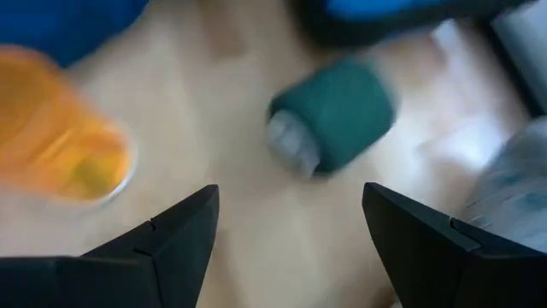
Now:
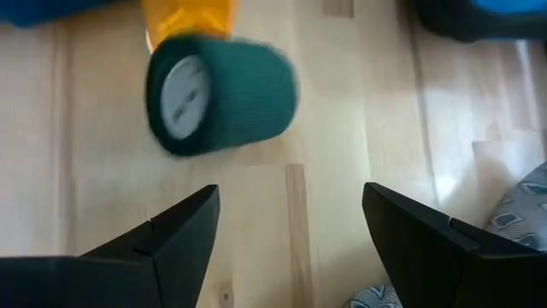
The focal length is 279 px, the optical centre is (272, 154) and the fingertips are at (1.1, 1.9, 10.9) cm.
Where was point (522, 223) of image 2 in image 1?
[494, 226]
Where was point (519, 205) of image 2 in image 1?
[488, 203]
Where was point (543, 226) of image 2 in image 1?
[512, 226]
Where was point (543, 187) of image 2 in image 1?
[507, 177]
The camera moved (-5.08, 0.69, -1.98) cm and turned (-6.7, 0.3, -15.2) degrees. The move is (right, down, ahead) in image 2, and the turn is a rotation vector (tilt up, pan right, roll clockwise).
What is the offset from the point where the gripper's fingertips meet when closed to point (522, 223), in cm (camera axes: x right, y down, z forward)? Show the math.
Match in image 1: (494, 226)
Lens distortion: small
Corrected for the turn = (494, 226) rotated by (6.7, -0.3, 15.2) degrees = (463, 245)
Disparity in x = 463 - 522 = -59 px
Pixels from centre = 463 - 272 = 191 px
Depth = (focal length * move right - pixels from centre * move ahead) / disparity = (279 * (-5.08) - 191 * (-1.98)) / (-59) = (-1417.32 - (-378.18)) / (-59) = -1039.14 / (-59) = 17.6 cm
Right of the camera ~ 16.0 cm
Down from the camera ~ 4.4 cm
Offset = (right, down, depth) - fingertips = (16.0, 4.4, 17.6) - (1.1, 1.9, 10.9) = (14.9, 2.5, 6.7) cm
Would the fingertips close on that exact spot? no
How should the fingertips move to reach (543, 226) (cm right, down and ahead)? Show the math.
Match in image 1: (512, 226)
Lens distortion: small
Corrected for the turn = (512, 226) rotated by (6.7, -0.3, 15.2) degrees = (479, 249)
Disparity in x = 479 - 543 = -64 px
Pixels from centre = 479 - 272 = 207 px
Depth = (focal length * move right - pixels from centre * move ahead) / disparity = (279 * (-5.08) - 207 * (-1.98)) / (-64) = (-1417.32 - (-409.86)) / (-64) = -1007.46 / (-64) = 15.7 cm
Right of the camera ~ 15.4 cm
Down from the camera ~ 4.1 cm
Offset = (right, down, depth) - fingertips = (15.4, 4.1, 15.7) - (1.1, 1.9, 10.9) = (14.3, 2.2, 4.8) cm
Would the fingertips close on that exact spot? no
